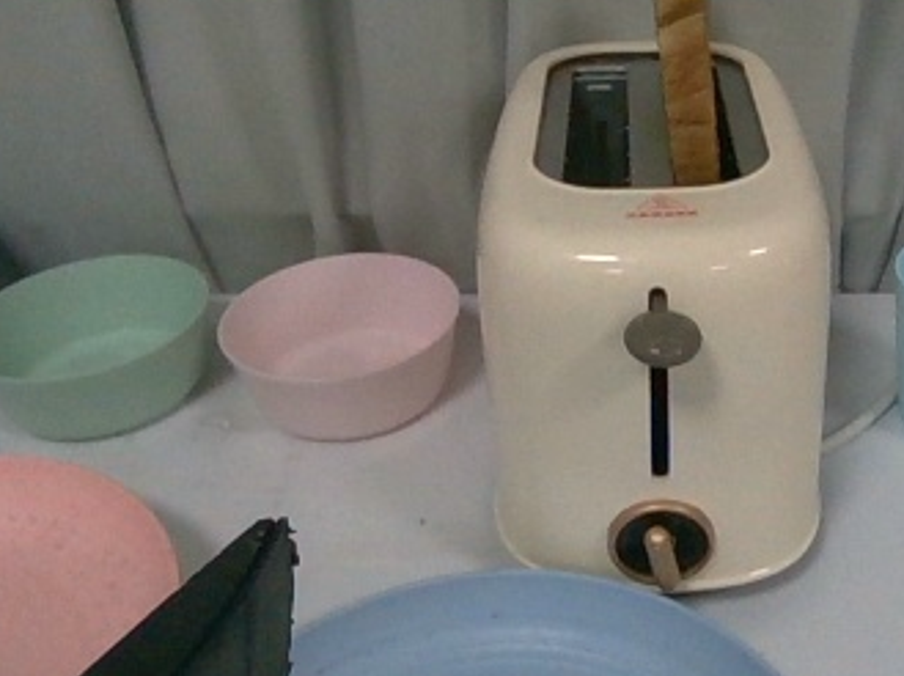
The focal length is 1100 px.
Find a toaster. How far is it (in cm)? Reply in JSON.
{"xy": [652, 309], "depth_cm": 35.3}
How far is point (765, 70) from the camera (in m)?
0.49
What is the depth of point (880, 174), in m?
0.57
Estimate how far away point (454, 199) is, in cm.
58.6
